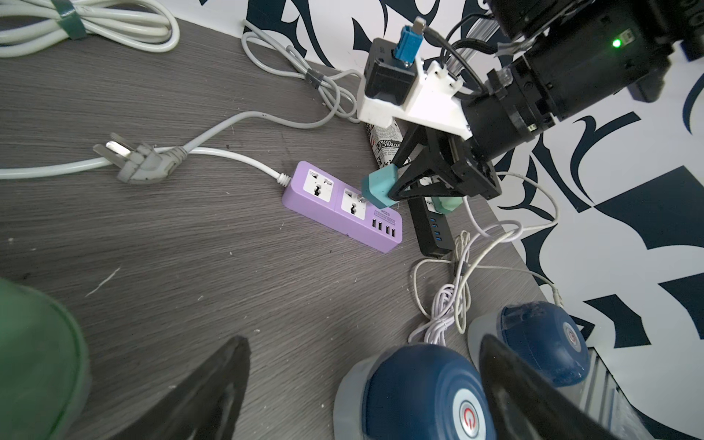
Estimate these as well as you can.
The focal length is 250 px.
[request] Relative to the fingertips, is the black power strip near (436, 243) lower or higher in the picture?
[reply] higher
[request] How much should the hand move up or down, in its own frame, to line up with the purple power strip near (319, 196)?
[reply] 2.5 cm down
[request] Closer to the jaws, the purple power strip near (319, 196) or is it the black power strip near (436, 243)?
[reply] purple power strip
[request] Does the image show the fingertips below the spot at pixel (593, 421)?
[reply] no
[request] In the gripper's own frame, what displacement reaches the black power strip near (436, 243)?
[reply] 11.7 cm right, then 11.9 cm down, then 24.8 cm forward
